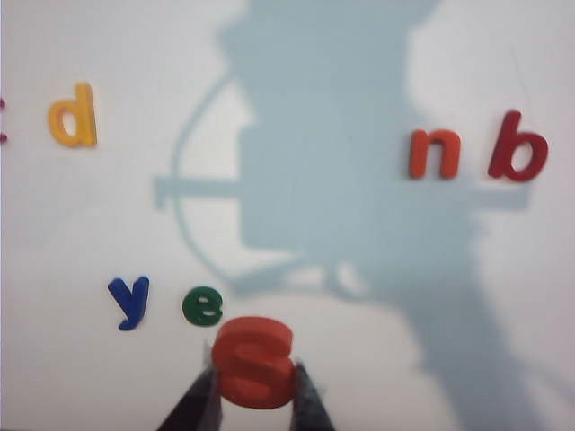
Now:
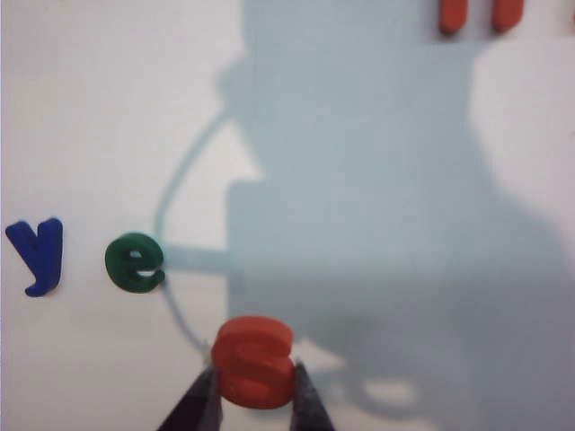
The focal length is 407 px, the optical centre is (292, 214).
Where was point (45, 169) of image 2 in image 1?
[141, 243]
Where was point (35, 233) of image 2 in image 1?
[129, 288]
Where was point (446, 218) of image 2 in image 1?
[412, 282]
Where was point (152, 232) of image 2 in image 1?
[215, 285]
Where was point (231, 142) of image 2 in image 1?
[275, 231]
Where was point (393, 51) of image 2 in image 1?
[381, 183]
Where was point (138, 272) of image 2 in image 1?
[204, 312]
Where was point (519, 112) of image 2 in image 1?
[456, 222]
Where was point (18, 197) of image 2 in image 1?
[117, 261]
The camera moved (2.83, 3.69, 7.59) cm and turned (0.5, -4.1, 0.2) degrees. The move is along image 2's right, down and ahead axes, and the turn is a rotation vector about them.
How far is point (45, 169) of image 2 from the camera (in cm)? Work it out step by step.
In image 1: (141, 243)
Lens distortion: small
Corrected for the turn = (141, 243) rotated by (-0.5, 4.1, -0.2) degrees = (173, 246)
Parallax in x = 173 - 45 = 128 px
Pixels from centre = 173 - 292 = -119 px
Depth = (focal length * move right - pixels from centre * move ahead) / parallax = (407 * 2.83 - (-119) * 7.59) / 128 = (1151.81 - (-903.21)) / 128 = 2055.02 / 128 = 16.1 cm
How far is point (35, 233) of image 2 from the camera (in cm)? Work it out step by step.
In image 1: (129, 288)
Lens distortion: small
Corrected for the turn = (129, 288) rotated by (-0.5, 4.1, -0.2) degrees = (162, 290)
Parallax in x = 162 - 35 = 127 px
Pixels from centre = 162 - 292 = -130 px
Depth = (focal length * move right - pixels from centre * move ahead) / parallax = (407 * 2.83 - (-130) * 7.59) / 127 = (1151.81 - (-986.7)) / 127 = 2138.51 / 127 = 16.8 cm
